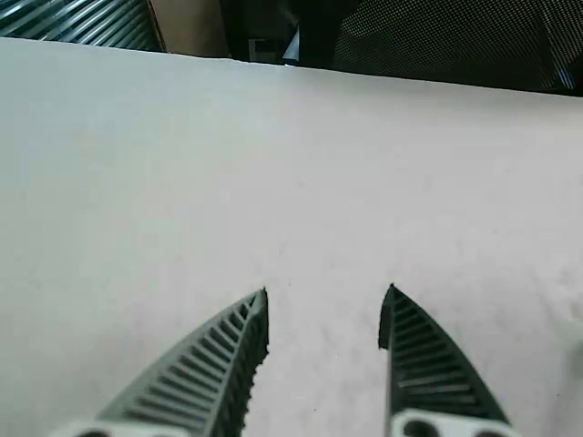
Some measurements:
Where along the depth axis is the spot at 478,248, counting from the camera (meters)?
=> 0.246 m.
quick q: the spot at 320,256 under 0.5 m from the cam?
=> Yes.
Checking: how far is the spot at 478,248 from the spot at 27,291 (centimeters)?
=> 26.3 cm.
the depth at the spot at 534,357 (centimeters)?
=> 20.1 cm.
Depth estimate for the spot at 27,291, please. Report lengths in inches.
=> 9.3 in.
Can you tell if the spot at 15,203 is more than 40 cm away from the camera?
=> No.
